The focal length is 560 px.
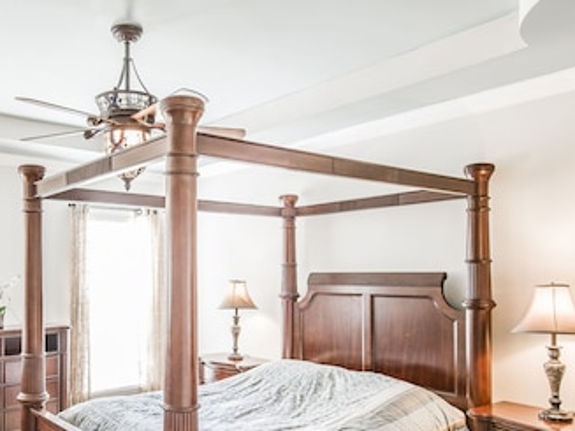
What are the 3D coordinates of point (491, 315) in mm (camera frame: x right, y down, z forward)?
(1257, 648, 3732)

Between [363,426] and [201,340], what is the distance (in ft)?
10.4

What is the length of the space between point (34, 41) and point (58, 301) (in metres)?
3.01

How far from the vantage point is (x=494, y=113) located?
12.9 ft

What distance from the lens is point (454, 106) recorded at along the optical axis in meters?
4.08

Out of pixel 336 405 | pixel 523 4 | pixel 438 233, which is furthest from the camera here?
pixel 438 233

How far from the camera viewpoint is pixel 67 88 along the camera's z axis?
12.7 ft

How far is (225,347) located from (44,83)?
10.3 feet

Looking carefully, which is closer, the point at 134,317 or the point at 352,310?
the point at 352,310

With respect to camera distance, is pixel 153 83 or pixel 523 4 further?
pixel 153 83

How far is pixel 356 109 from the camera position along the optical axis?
13.7 ft

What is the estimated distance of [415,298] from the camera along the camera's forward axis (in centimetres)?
399

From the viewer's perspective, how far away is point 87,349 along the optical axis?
210 inches

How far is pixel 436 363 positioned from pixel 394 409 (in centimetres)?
68

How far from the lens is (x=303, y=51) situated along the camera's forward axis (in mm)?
3517

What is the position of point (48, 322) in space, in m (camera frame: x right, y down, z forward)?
(-2.39, 1.07, 5.20)

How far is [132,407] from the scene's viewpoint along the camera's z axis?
304 centimetres

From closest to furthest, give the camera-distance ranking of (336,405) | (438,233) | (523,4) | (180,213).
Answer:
1. (180,213)
2. (523,4)
3. (336,405)
4. (438,233)

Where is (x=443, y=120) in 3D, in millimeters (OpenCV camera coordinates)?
(1045, -636, 4177)

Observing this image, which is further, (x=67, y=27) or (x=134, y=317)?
(x=134, y=317)

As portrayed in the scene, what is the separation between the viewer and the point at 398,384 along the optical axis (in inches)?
142

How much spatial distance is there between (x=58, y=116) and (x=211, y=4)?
2322 millimetres

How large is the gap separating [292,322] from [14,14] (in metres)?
3.09
